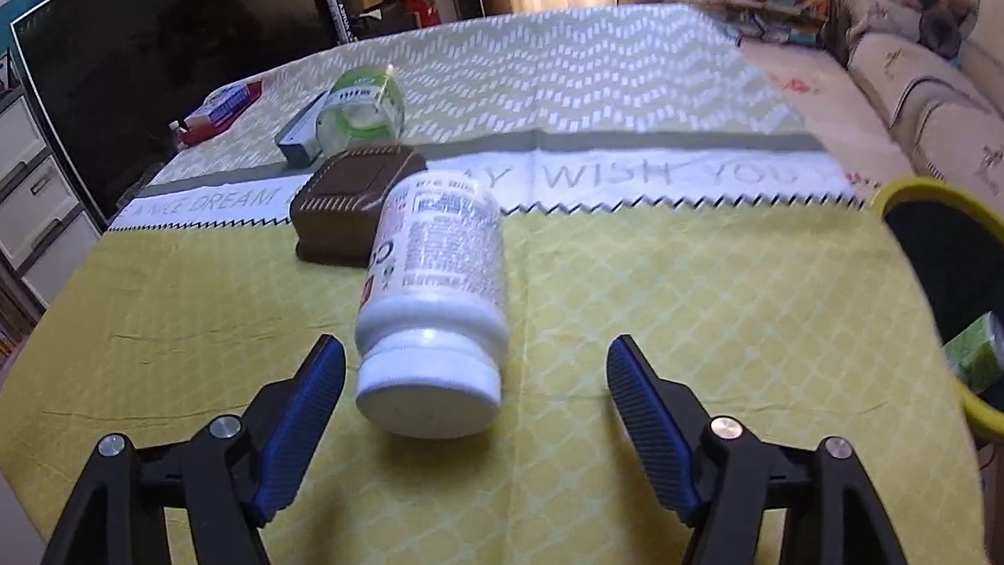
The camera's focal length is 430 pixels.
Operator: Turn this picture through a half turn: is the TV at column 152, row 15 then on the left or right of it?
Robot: Right.
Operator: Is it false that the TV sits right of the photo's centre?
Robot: Yes.
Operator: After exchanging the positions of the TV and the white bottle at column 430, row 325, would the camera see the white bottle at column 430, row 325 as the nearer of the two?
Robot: No.
